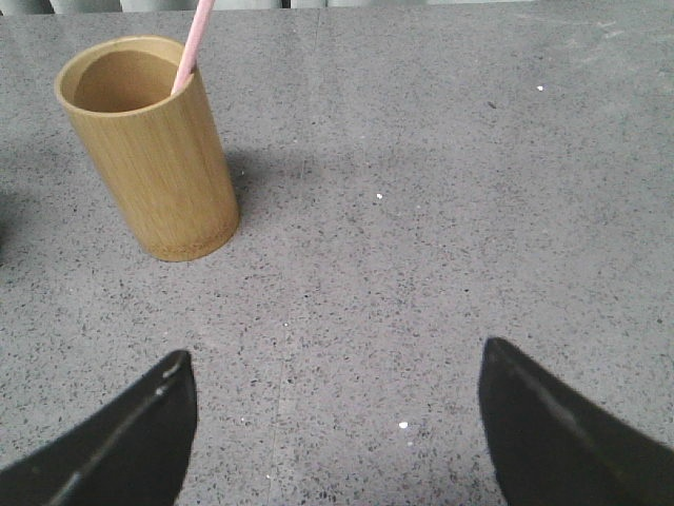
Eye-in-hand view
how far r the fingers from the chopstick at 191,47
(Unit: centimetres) 23.0 centimetres
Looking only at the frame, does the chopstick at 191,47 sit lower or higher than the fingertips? higher
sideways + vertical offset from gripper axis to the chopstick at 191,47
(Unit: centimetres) left: 8.2 centimetres, then up: 6.9 centimetres
